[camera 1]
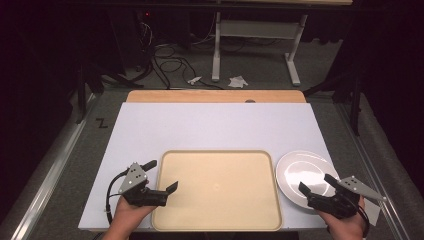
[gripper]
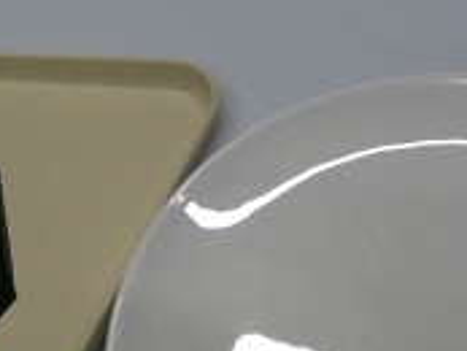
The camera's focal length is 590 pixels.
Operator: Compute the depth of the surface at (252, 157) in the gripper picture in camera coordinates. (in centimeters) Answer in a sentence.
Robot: That's 21.8 centimetres.
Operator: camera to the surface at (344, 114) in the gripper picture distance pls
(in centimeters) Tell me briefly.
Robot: Around 22.6 centimetres.
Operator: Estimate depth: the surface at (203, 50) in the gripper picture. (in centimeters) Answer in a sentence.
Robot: The depth is 31.2 centimetres.
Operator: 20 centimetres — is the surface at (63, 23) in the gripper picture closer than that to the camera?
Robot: no
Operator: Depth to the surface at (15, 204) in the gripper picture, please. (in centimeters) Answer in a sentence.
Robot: I'd say 25.1 centimetres.
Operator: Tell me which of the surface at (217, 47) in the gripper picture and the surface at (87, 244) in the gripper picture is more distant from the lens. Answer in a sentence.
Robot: The more distant is the surface at (217, 47) in the gripper picture.
